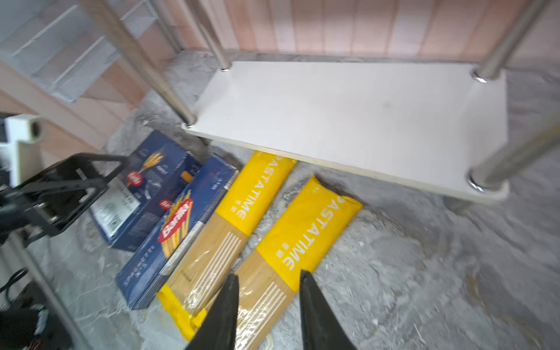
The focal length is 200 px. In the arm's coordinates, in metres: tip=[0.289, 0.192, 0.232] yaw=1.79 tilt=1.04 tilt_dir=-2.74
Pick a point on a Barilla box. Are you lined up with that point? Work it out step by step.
Barilla box: at (129, 209)
Going straight down, the gripper lands at: (314, 295)
Error right in the picture ~ -0.301 m
Error up in the picture ~ 0.119 m
Picture right, in the arm's axes = (cos(yaw), sin(yaw)) = (cos(1.79), sin(1.79)) = (-0.217, 0.976)
Picture up, in the arm's axes = (-sin(yaw), cos(yaw)) = (-0.976, -0.217)
Move = error right * picture right + error up * picture up = -0.301 * (-0.217, 0.976) + 0.119 * (-0.976, -0.217) = (-0.051, -0.320) m
Target = tip + move = (0.289, 0.192) + (-0.051, -0.320) = (0.238, -0.128) m
Distance to move = sqrt((-0.051)**2 + (-0.320)**2) = 0.324 m
Lined up (within 0.02 m)? 0.324 >= 0.02, so no
